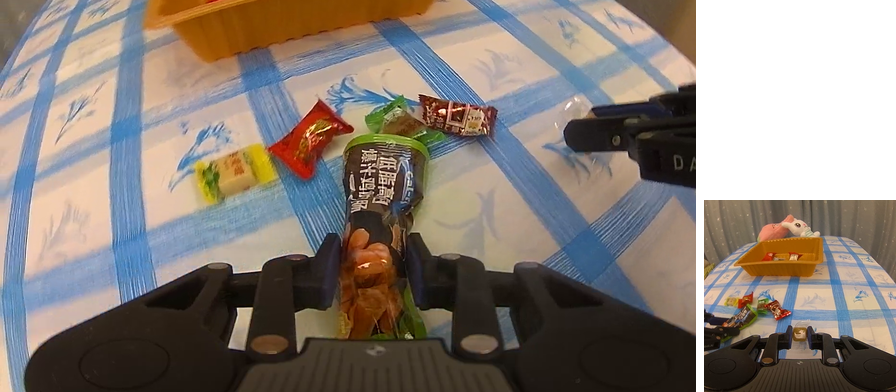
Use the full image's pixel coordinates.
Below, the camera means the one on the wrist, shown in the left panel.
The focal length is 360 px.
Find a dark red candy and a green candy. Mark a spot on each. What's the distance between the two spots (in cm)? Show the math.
Dark red candy: pixel (457, 122), depth ≈ 21.8 cm
Green candy: pixel (396, 122), depth ≈ 21.6 cm
Gap across the image ≈ 3.8 cm
Depth gap = 21.8 - 21.6 = 0.2 cm
Distance = √(gap across the image² + depth gap²) = √(3.8² + 0.2²) = 3.8 cm
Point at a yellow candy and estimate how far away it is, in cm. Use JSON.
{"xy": [236, 173], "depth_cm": 19.4}
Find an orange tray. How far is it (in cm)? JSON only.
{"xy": [307, 9], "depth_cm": 26.1}
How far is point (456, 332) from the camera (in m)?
0.06
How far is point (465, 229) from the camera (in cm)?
18.8
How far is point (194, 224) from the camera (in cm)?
18.4
